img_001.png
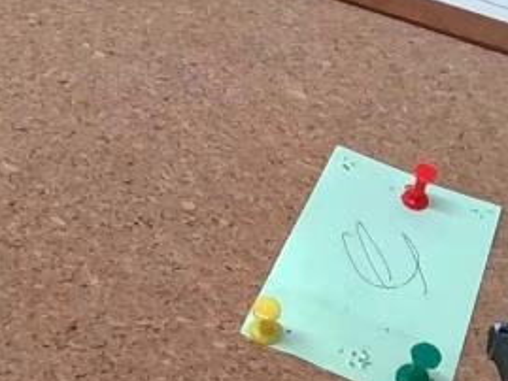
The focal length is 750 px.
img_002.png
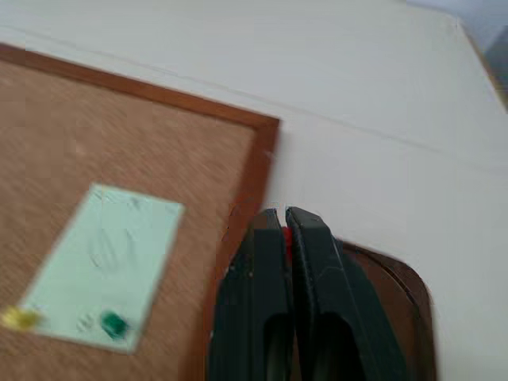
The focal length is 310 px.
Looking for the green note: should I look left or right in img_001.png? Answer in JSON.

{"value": "right"}

